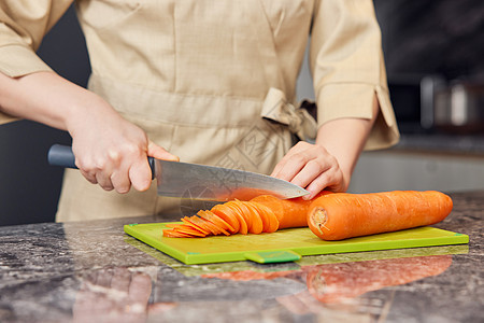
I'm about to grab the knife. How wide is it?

39 mm

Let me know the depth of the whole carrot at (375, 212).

983 mm

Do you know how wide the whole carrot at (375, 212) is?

44 mm

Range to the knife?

1061 mm

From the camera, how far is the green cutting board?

950 mm

